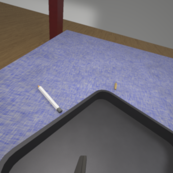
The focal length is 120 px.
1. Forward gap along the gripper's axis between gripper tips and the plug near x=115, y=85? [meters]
0.266 meters
